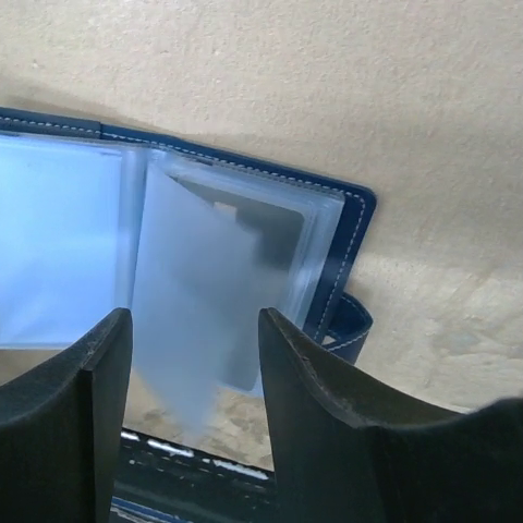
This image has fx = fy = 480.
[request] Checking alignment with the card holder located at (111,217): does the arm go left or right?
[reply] Left.
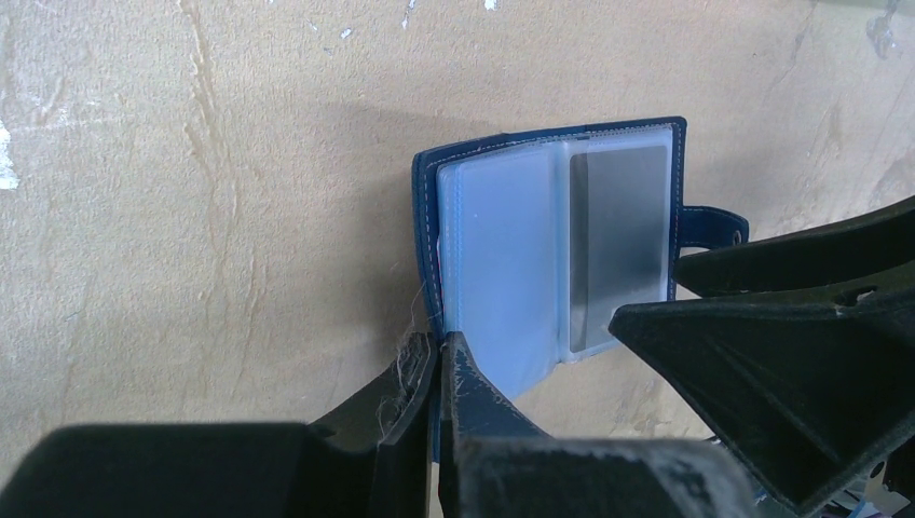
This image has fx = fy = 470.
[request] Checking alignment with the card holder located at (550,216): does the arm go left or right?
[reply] Right.
